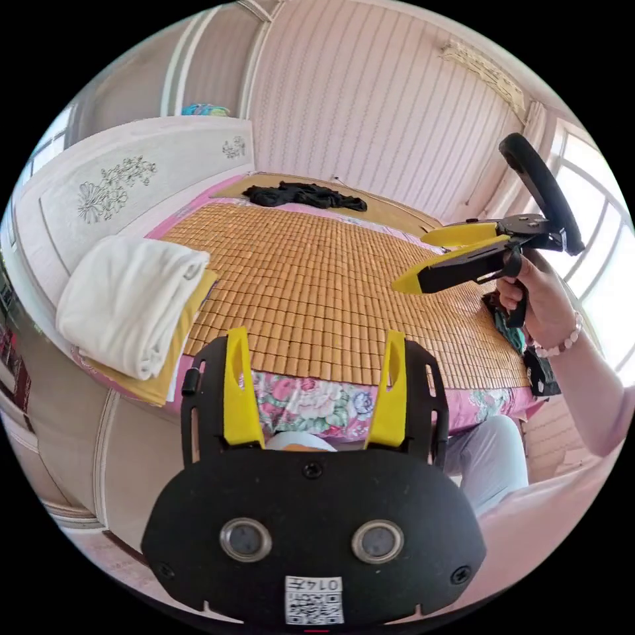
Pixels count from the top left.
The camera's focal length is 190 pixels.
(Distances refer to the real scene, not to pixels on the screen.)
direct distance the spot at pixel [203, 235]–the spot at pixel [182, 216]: 36.5cm
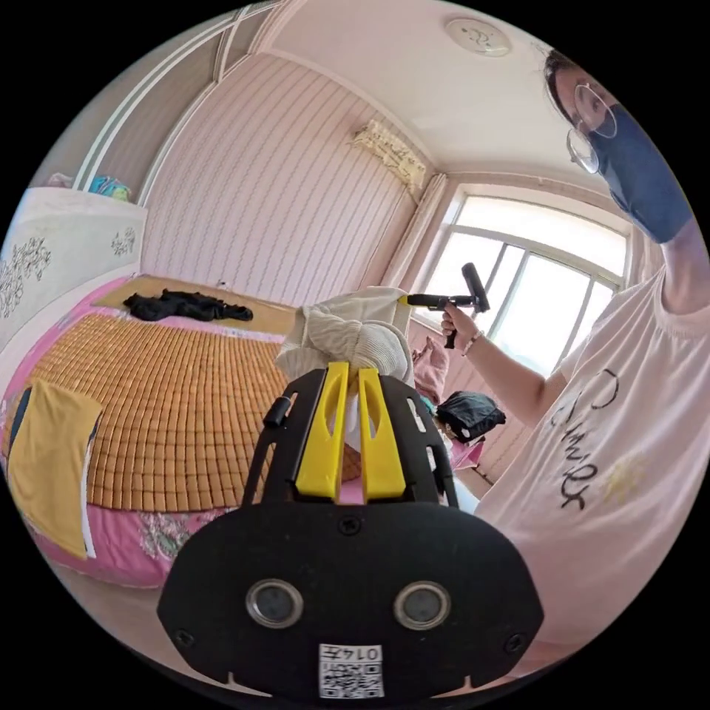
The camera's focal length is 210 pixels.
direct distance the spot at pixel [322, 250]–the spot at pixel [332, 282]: 48.4cm
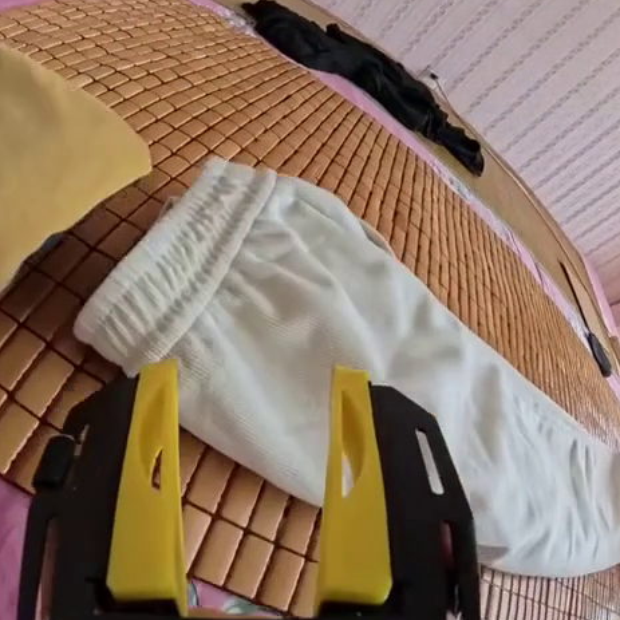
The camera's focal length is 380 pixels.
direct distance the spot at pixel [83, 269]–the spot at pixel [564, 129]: 250.0cm
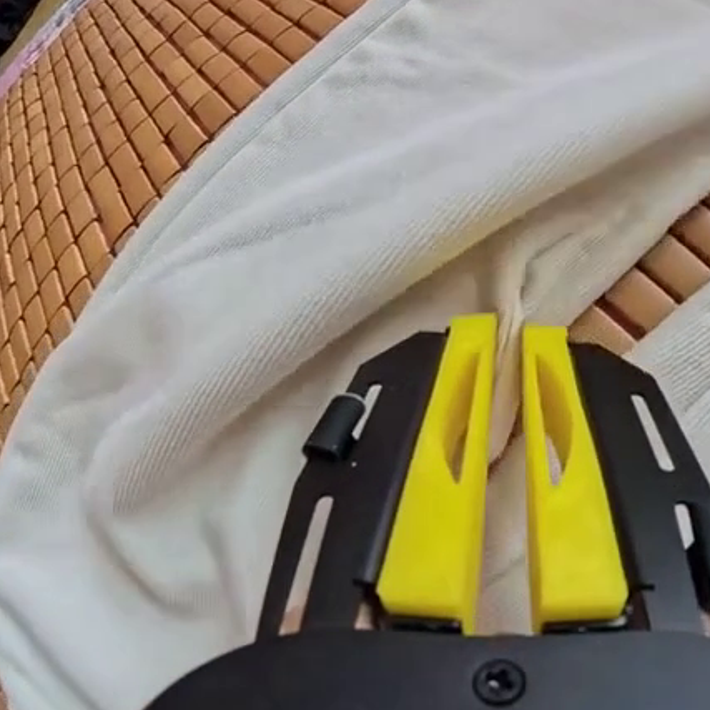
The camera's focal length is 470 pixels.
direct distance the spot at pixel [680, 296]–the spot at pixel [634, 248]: 3.5cm
